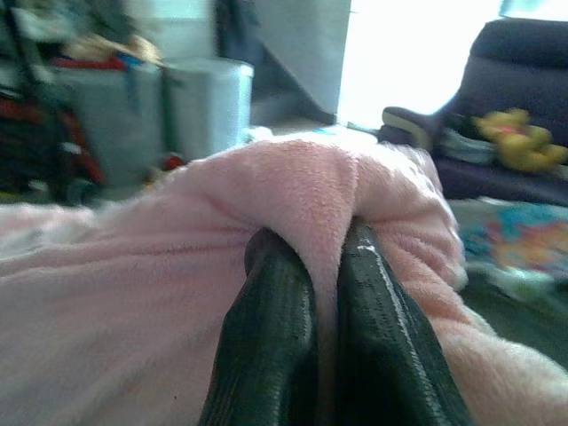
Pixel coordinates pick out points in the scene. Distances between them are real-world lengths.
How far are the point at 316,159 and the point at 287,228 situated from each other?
2.0 cm

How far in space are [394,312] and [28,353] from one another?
95 mm

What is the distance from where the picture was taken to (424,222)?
0.125 m

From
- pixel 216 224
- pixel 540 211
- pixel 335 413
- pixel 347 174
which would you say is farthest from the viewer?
pixel 540 211

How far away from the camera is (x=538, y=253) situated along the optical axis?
3.265 ft

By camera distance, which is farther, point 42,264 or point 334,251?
point 42,264

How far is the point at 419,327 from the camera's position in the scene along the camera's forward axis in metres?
0.061

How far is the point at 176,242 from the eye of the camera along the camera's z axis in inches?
4.28

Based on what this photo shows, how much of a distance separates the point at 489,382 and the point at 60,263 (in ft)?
0.395

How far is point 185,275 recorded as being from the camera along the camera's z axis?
10.4cm

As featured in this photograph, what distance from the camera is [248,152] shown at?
0.322 ft

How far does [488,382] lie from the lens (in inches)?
2.75

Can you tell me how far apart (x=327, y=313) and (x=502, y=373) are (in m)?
0.036

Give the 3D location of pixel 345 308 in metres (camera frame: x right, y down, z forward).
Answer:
(0.010, 0.018, 0.063)

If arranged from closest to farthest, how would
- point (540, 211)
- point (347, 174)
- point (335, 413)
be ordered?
point (335, 413), point (347, 174), point (540, 211)

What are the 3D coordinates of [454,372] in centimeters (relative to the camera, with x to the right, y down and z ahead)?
(3.5, 3.4, 7.5)

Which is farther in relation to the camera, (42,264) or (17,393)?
(42,264)

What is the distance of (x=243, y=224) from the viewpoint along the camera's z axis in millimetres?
99

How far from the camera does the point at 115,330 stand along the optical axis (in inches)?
3.80

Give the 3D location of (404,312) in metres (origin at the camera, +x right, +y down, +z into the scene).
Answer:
(0.020, 0.018, 0.061)

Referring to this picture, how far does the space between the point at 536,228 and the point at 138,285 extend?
1.229m

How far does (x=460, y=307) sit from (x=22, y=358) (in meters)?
0.114

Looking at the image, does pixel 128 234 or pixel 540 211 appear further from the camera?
pixel 540 211
